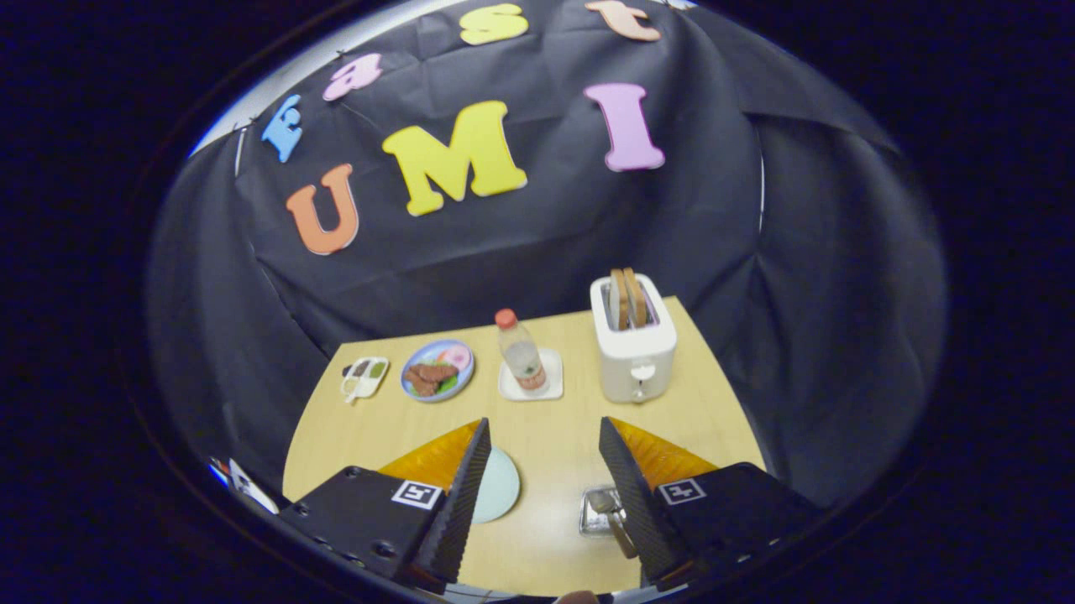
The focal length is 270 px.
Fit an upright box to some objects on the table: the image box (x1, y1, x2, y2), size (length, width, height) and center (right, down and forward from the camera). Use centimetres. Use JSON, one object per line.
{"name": "white toaster", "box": [590, 274, 677, 403], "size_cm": [14.0, 12.1, 17.1], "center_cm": [16.6, 11.4, 44.5]}
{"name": "plate of food", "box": [401, 340, 475, 403], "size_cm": [19.8, 18.3, 3.5], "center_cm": [-24.4, 18.6, 60.4]}

